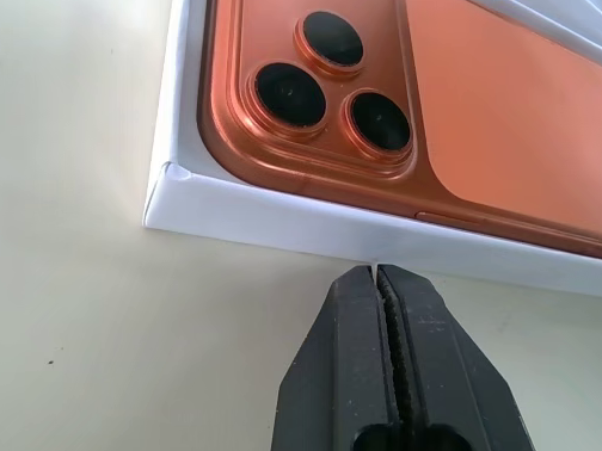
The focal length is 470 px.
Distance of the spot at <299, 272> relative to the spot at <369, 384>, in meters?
0.045m

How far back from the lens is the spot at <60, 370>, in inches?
3.1in

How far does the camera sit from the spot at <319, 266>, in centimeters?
10.5cm

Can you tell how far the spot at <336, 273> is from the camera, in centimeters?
10.5cm

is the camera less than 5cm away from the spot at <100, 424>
No

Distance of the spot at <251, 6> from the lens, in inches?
3.9in

